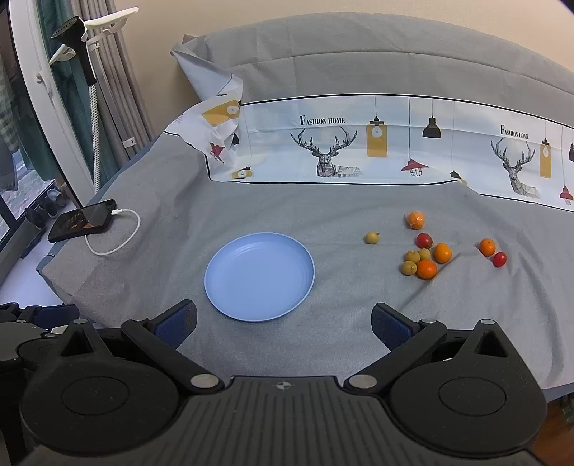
200 mm — is pixel (x=454, y=65) closer than that to the camera? Write 1 for yes and 0 for no.

0

900 mm — is pixel (x=447, y=90) closer than that to the camera? Write 1 for yes and 0 for no.

1

380 mm — is pixel (x=334, y=20) closer than that to the camera? Write 1 for yes and 0 for no.

0

300 mm — is pixel (x=473, y=219) closer than that to the camera? Write 1 for yes and 0 for no.

0

1500 mm — is pixel (x=386, y=119) closer than that to the camera? Write 1 for yes and 0 for no.

1

280 mm — is pixel (x=268, y=31) closer than that to the camera? Write 1 for yes and 0 for no.

0

Give me the depth of pixel (x=276, y=125). Report lengths in millimeters. Digits only.

737

